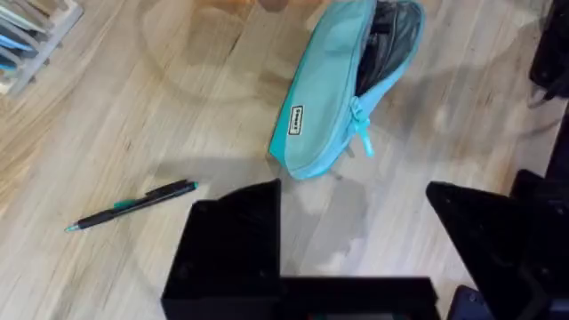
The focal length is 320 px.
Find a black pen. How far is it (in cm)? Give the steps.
Position in the image: (172, 190)
Edge pixels: (67, 227), (196, 182)
Size in pixels = sqrt((196 - 67)^2 + (227 - 182)^2) = 137 px
Actual size ≈ 14.5 cm
Distance = focal length * actual size / size in pixels = 320 * 14.5 / 137 = 33.9 cm
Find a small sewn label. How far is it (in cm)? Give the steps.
Position in the image: (295, 124)
Edge pixels: (294, 134), (297, 105)
Size in pixels = sqrt((297 - 294)^2 + (134 - 105)^2) = 29 px
Actual size ≈ 3.2 cm
Distance = focal length * actual size / size in pixels = 320 * 3.2 / 29 = 35.3 cm
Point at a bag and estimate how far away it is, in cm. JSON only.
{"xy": [362, 47], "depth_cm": 32.8}
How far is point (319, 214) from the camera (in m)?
0.393
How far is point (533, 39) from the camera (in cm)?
46.0
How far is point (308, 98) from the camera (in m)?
0.348
